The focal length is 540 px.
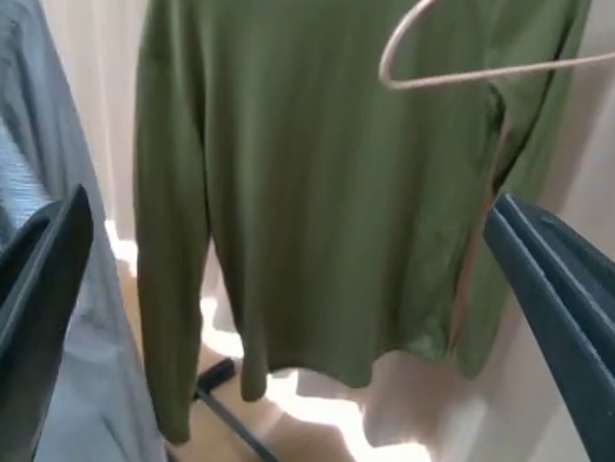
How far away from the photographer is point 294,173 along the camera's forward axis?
58.1 centimetres

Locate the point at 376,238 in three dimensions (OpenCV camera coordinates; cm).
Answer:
(7.4, 0.8, 60.3)

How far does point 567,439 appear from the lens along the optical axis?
0.83m

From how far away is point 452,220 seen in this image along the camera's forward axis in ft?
1.95

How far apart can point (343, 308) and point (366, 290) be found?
0.04m

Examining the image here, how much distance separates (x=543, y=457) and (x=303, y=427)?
1.374ft

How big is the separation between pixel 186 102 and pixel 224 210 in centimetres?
12.9

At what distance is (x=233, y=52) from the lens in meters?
0.50

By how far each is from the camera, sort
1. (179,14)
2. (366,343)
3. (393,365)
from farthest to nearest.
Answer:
(393,365) > (366,343) > (179,14)

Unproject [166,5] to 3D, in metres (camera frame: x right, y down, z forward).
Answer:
(-0.129, -0.205, 0.486)

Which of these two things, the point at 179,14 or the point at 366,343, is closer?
the point at 179,14

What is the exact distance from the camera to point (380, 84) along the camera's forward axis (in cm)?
52.5

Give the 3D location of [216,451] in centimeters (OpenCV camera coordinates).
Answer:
(-17.0, 40.8, 99.6)

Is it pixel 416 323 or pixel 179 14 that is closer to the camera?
pixel 179 14

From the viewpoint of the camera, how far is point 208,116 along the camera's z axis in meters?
0.53

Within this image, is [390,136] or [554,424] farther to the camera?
[554,424]

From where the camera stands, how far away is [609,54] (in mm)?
580

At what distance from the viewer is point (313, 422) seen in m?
1.07

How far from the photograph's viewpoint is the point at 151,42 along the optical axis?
1.641 feet

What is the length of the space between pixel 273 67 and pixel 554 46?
0.835 feet

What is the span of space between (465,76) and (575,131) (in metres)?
0.21

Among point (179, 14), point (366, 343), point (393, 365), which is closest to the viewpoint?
point (179, 14)

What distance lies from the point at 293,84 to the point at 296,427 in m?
0.74
